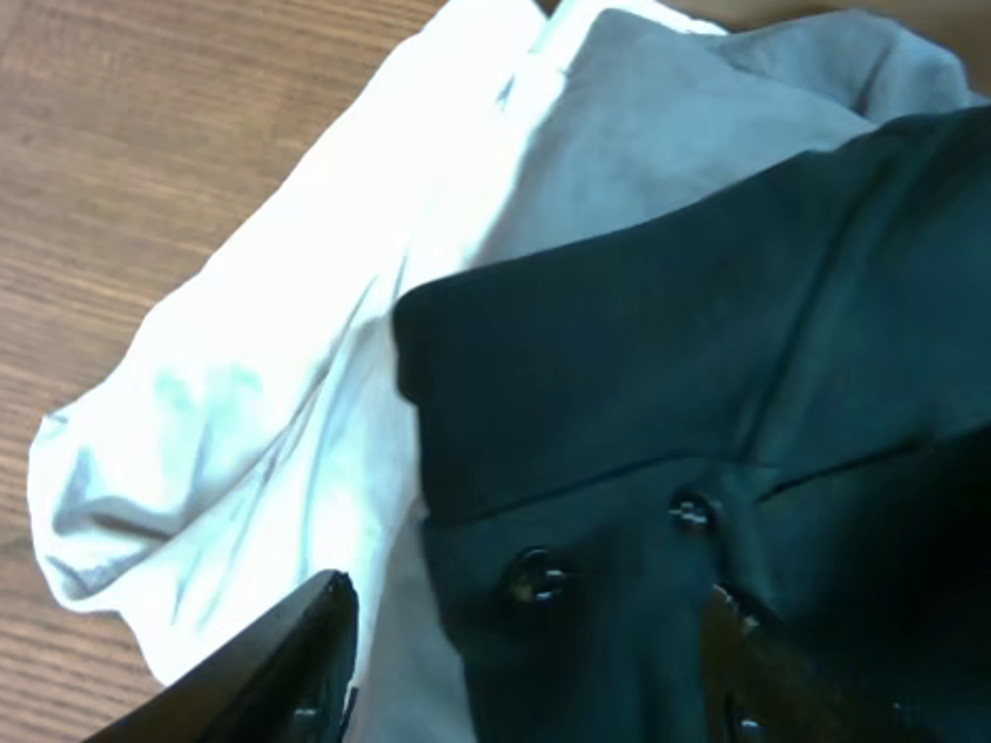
(1) Compute the left/right, up/down and forward/back components of the move to the black shirt located at x=847, y=387, in the hand frame. (Unit: millimetres) No need to be exact. Write numbers in words.
Solution: right: seventy-one millimetres; up: one millimetre; forward: sixty-four millimetres
(2) Determine the left-right offset of the grey garment located at x=677, y=133 from the fingertips. (Unit: millimetres) No need to be exact. Write numbers in words.
Solution: right: forty-two millimetres
(3) Give the along-axis distance from the fingertip plane to the grey garment located at x=677, y=133. (Unit: millimetres) No need to be exact. Write numbers in words.
Solution: one hundred thirty-six millimetres
(4) vertical gripper-frame offset to the grey garment located at x=677, y=133 (millimetres)? No need to be exact. Write numbers in words.
Solution: up: forty-six millimetres
